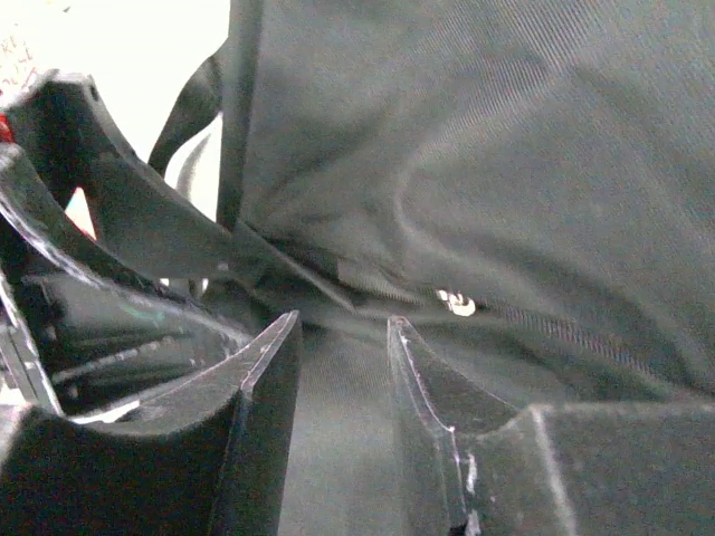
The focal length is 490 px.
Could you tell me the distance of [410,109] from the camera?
0.185 meters

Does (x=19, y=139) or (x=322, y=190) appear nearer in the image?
(x=19, y=139)

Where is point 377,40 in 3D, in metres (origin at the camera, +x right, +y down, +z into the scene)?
(0.008, -0.092, 0.195)

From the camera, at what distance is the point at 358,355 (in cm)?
23.0

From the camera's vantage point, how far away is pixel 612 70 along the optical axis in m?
0.138

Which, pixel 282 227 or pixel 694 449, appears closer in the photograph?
pixel 694 449

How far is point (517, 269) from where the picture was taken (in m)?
0.164

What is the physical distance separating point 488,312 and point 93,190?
183mm

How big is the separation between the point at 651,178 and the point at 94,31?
14.35 inches

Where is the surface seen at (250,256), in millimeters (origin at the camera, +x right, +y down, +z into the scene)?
(-52, -6, 238)

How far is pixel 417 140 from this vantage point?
182 millimetres

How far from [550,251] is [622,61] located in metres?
0.059

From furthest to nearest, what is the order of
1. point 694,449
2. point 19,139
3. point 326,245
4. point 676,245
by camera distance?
point 326,245 > point 19,139 > point 676,245 > point 694,449

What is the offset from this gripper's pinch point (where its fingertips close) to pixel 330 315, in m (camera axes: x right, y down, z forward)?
(-0.008, 0.003, 0.069)

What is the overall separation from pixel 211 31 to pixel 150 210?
0.132 m

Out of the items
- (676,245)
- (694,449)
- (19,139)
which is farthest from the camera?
(19,139)

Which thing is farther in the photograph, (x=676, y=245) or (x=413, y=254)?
(x=413, y=254)

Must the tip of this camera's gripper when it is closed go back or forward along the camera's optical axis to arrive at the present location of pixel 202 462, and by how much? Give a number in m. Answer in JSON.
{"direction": "back", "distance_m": 0.090}

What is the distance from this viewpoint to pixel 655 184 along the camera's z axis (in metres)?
0.138

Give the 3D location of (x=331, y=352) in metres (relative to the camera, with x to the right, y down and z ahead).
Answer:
(-0.013, 0.041, 0.234)

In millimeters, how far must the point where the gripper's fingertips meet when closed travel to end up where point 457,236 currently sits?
55

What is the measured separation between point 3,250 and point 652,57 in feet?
0.642

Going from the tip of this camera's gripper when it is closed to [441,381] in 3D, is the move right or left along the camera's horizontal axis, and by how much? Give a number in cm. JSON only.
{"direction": "right", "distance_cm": 2.1}

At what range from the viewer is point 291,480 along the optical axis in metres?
0.238

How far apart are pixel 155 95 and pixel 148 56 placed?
28 mm

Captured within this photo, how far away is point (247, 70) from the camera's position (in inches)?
8.83

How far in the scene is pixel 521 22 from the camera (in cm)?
15.4
